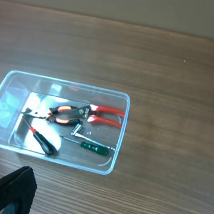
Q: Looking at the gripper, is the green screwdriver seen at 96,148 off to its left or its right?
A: Left
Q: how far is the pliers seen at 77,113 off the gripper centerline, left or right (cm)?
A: Left by 14.0 centimetres
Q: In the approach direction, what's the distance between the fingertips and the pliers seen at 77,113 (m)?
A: 0.389 metres
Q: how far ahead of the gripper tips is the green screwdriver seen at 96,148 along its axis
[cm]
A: 32.2 centimetres
